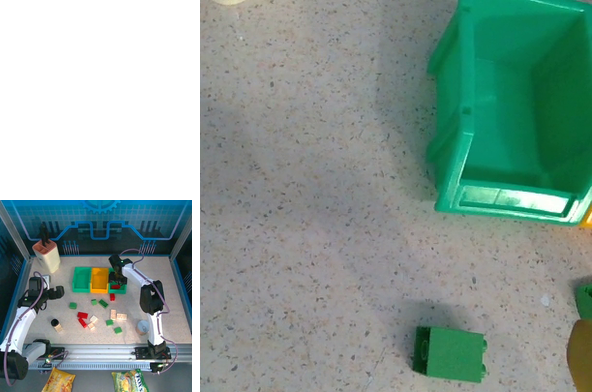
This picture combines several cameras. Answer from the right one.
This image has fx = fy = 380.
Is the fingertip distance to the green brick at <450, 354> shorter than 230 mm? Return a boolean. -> True
